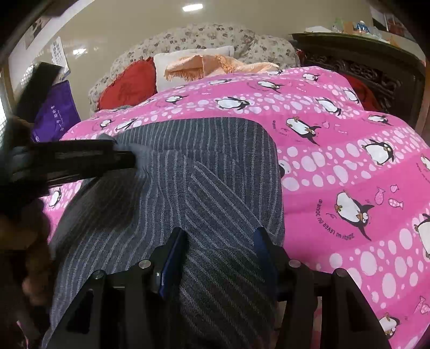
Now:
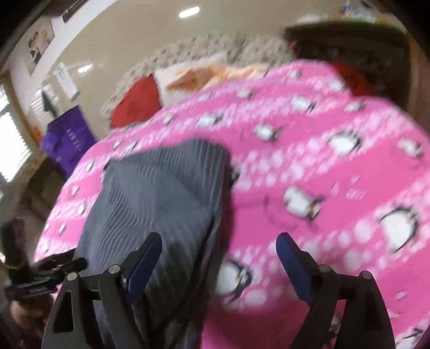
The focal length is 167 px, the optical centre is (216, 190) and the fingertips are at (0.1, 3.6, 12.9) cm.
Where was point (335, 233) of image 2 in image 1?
[385, 241]
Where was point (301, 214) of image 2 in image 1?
[354, 219]
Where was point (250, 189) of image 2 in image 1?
[299, 189]
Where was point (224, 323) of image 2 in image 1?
out of view
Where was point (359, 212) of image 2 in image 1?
[400, 220]
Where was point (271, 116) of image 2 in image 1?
[304, 111]
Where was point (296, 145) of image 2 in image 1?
[335, 146]
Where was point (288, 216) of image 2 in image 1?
[343, 222]
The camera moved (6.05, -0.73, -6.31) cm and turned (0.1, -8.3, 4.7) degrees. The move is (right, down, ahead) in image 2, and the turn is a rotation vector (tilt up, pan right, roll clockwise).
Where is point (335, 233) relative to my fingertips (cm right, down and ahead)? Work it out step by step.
In image 1: (385, 241)
Lens distortion: too large to triangulate
Estimated depth ~ 12.9 cm
Right of the camera ~ 11.7 cm
Down from the camera ~ 4.2 cm
Offset = (right, down, depth) - fingertips = (11.7, 4.2, 12.9) - (0.1, 3.6, 12.9) = (11.6, 0.6, 0.0) cm
If I closed now, would that point be between the fingertips? no
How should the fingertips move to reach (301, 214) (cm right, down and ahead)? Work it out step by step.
In image 1: (354, 219)
Lens distortion: too large to triangulate
Estimated depth ~ 16.0 cm
Right of the camera ~ 9.1 cm
Down from the camera ~ 2.5 cm
Offset = (right, down, depth) - fingertips = (9.1, 2.5, 16.0) - (0.1, 3.6, 12.9) = (9.0, -1.1, 3.1) cm
If I closed now, would that point be between the fingertips? no
